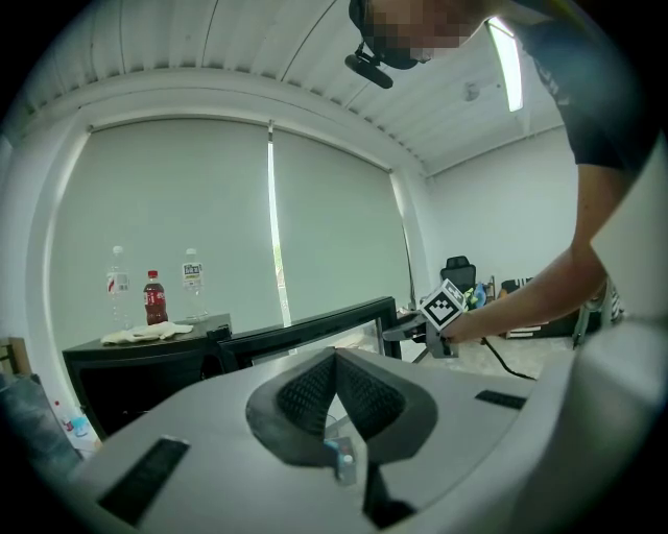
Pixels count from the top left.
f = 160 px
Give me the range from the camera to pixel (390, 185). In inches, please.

81.3 in

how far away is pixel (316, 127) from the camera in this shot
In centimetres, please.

128.7 cm

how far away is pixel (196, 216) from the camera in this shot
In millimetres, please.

770 mm

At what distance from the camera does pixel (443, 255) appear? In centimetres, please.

230.5 cm

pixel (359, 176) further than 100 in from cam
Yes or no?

No

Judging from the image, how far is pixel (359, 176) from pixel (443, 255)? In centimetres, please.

186.3 cm

